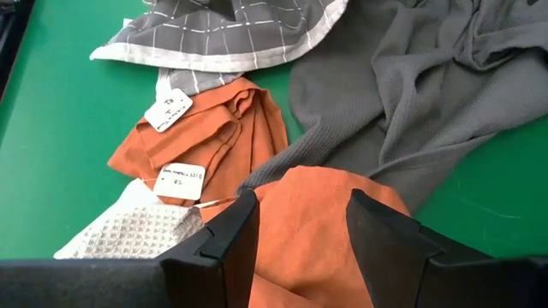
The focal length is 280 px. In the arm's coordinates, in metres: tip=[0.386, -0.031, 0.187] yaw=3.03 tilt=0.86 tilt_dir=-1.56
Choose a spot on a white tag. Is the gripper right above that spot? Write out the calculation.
White tag: at (180, 180)
Going straight down, the gripper lands at: (310, 247)
Error right in the picture ≈ -0.131 m
Error up in the picture ≈ 0.081 m
Picture right, in the arm's axes = (cos(yaw), sin(yaw)) = (cos(3.03), sin(3.03)) = (-0.994, 0.111)
Picture up, in the arm's axes = (-sin(yaw), cos(yaw)) = (-0.111, -0.994)
Move = error right × picture right + error up × picture up = -0.131 × (-0.994, 0.111) + 0.081 × (-0.111, -0.994) = (0.121, -0.095) m
Target = tip + move = (0.386, -0.031) + (0.121, -0.095) = (0.507, -0.126) m
Length of the move = √(0.121² + (-0.095)²) = 0.154 m
Lined up (within 0.02 m)? 0.154 ≥ 0.02, so no
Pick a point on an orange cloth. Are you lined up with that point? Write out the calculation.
Orange cloth: at (225, 137)
Going straight down, the gripper lands at: (310, 247)
Error right in the picture ≈ -0.085 m
Error up in the picture ≈ 0.126 m
Picture right, in the arm's axes = (cos(yaw), sin(yaw)) = (cos(3.03), sin(3.03)) = (-0.994, 0.111)
Picture up, in the arm's axes = (-sin(yaw), cos(yaw)) = (-0.111, -0.994)
Move = error right × picture right + error up × picture up = -0.085 × (-0.994, 0.111) + 0.126 × (-0.111, -0.994) = (0.071, -0.135) m
Target = tip + move = (0.386, -0.031) + (0.071, -0.135) = (0.457, -0.166) m
Length of the move = √(0.071² + (-0.135)²) = 0.153 m
Lined up (within 0.02 m)? 0.153 ≥ 0.02, so no
